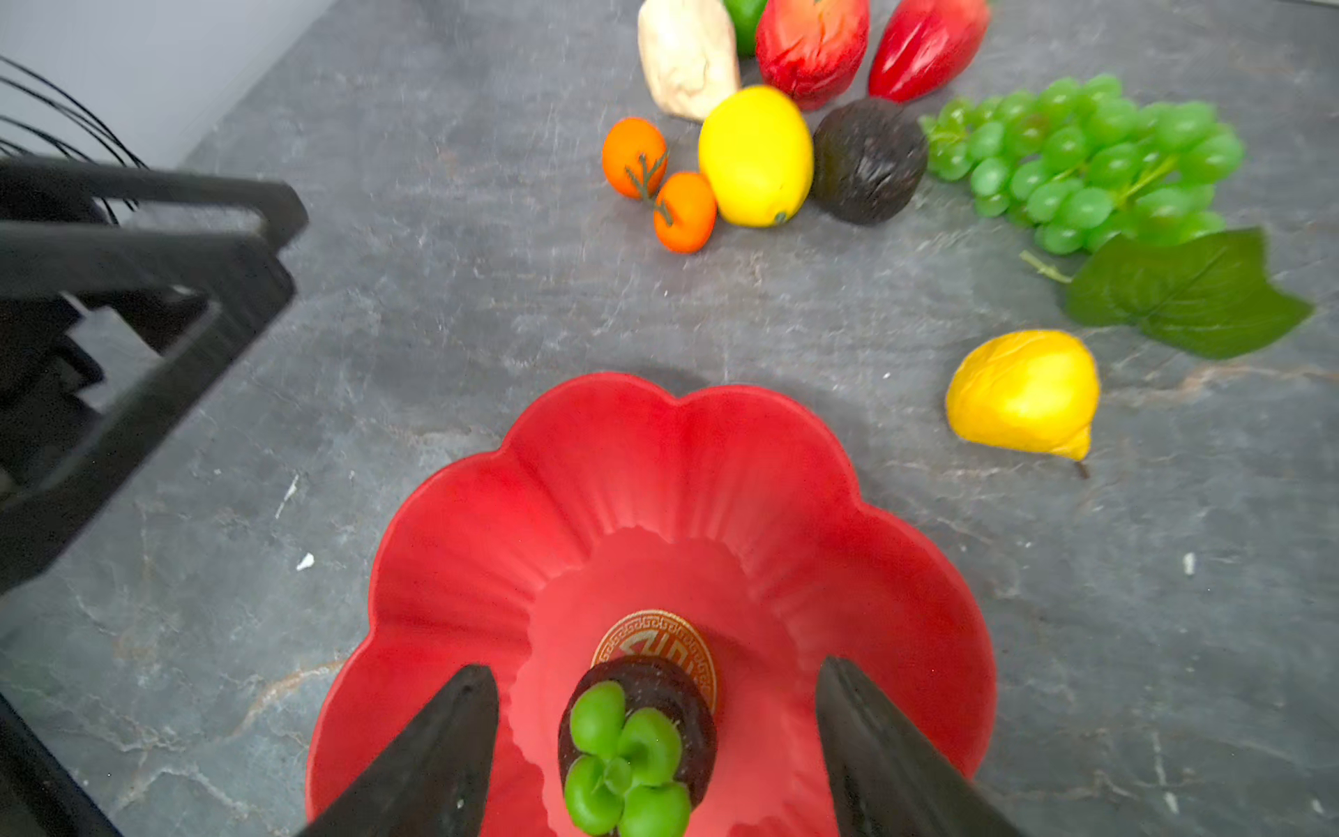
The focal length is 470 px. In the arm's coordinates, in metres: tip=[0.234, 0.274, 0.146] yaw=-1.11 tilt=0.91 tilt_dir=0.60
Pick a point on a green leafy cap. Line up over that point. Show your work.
Green leafy cap: pixel (637, 739)
Where the gripper would land: (701, 660)
Error right in the picture ≈ -0.018 m
Error up in the picture ≈ -0.021 m
Picture right, in the arm's axes = (cos(yaw), sin(yaw)) = (cos(-1.11), sin(-1.11)) = (0.445, -0.896)
Picture up, in the arm's axes = (-sin(yaw), cos(yaw)) = (0.896, 0.445)
Move = error right × picture right + error up × picture up = -0.018 × (0.445, -0.896) + (-0.021) × (0.896, 0.445) = (-0.027, 0.007) m
New position = tip + move = (0.234, 0.274) + (-0.027, 0.007) = (0.207, 0.281) m
Length of the move = √((-0.027)² + 0.007²) = 0.028 m
Lined up before moving (within 0.02 m)? 0.028 ≥ 0.02, so no
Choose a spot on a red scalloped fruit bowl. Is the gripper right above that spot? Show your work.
Red scalloped fruit bowl: pixel (653, 471)
Where the gripper would land: (701, 660)
Error right in the picture ≈ -0.019 m
Error up in the picture ≈ 0.080 m
Picture right, in the arm's axes = (cos(yaw), sin(yaw)) = (cos(-1.11), sin(-1.11)) = (0.445, -0.896)
Picture up, in the arm's axes = (-sin(yaw), cos(yaw)) = (0.896, 0.445)
Move = error right × picture right + error up × picture up = -0.019 × (0.445, -0.896) + 0.080 × (0.896, 0.445) = (0.063, 0.053) m
New position = tip + move = (0.234, 0.274) + (0.063, 0.053) = (0.297, 0.327) m
Length of the move = √(0.063² + 0.053²) = 0.082 m
Lined up (within 0.02 m)? 0.082 ≥ 0.02, so no
